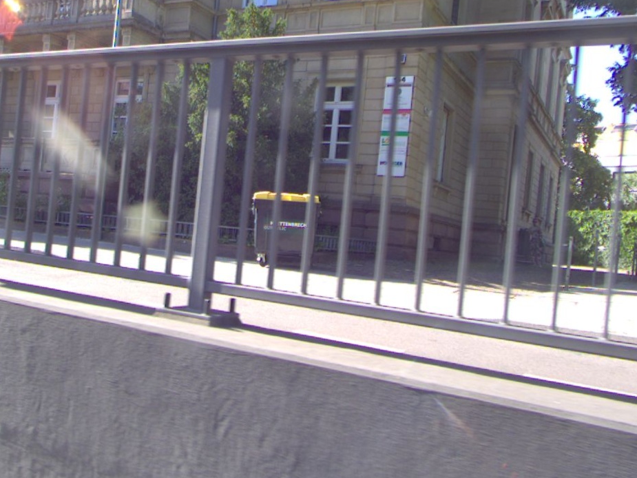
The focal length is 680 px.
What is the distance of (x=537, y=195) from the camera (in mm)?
28463

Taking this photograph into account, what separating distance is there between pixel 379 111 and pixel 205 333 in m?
11.7

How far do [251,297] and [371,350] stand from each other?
3.59 metres

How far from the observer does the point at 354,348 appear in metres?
5.89

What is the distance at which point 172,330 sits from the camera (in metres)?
5.72

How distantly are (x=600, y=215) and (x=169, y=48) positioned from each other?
4548cm

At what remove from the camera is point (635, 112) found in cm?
203

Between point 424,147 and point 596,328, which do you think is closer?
point 596,328

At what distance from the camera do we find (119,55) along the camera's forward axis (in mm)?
2621

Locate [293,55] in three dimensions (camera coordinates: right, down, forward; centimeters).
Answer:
(-9, -62, 238)

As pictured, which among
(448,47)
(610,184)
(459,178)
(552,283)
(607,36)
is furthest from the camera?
(610,184)

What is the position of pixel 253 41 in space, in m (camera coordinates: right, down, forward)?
(-0.23, -0.68, 2.40)

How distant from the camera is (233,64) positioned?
2.49m

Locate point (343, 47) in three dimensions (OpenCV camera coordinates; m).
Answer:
(0.08, -0.61, 2.29)

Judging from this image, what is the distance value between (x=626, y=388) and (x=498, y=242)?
52.4ft

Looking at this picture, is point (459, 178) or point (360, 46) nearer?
point (360, 46)

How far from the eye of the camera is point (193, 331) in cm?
577

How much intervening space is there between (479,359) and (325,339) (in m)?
1.31

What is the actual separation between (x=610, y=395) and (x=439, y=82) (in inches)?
153

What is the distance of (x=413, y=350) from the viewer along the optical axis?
238 inches

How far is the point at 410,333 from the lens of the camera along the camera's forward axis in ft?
23.0

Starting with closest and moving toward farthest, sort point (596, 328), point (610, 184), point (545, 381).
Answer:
point (545, 381)
point (596, 328)
point (610, 184)

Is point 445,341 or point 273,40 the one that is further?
point 445,341
